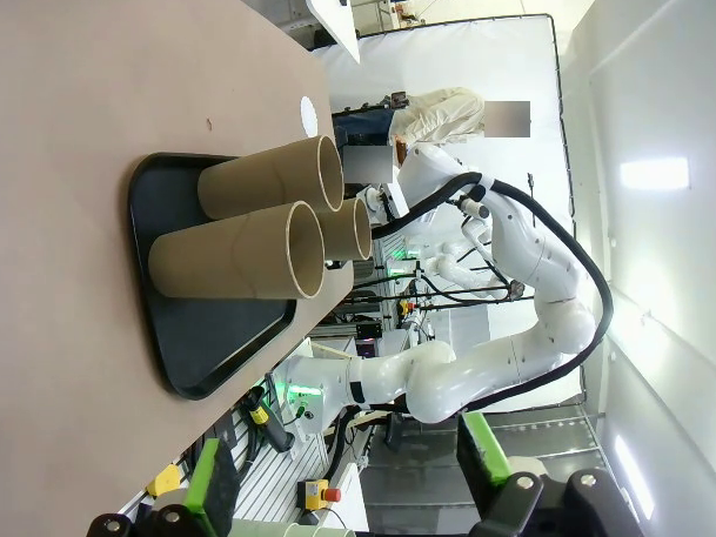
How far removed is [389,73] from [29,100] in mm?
3435

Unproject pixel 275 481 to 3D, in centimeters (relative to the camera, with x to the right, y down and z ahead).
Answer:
(-18.1, 47.1, 85.3)

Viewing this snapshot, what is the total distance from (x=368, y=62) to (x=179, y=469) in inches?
134.43

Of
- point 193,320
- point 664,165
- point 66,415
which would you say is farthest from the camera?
point 664,165

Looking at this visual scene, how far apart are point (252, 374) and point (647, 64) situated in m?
3.223

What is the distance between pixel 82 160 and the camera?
0.304 meters

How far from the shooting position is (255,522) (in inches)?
22.73

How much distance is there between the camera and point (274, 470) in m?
0.862

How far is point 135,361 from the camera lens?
1.183ft

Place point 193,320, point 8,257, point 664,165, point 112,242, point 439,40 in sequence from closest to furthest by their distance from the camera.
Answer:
point 8,257 < point 112,242 < point 193,320 < point 664,165 < point 439,40

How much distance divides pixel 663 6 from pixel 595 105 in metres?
1.640

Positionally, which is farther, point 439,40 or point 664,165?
point 439,40

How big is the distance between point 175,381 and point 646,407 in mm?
3637

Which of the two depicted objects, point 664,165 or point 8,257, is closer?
point 8,257

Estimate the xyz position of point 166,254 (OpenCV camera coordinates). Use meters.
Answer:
(-0.180, -0.014, 0.373)

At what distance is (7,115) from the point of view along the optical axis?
221mm

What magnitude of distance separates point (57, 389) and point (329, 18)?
1.294m

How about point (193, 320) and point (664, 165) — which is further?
point (664, 165)

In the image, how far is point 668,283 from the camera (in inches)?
96.01

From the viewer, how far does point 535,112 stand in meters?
3.218

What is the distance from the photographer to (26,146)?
24.3cm

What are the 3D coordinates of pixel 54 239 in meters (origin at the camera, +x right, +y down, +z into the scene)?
(-0.237, -0.024, 0.274)

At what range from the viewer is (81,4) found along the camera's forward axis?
27.5 centimetres
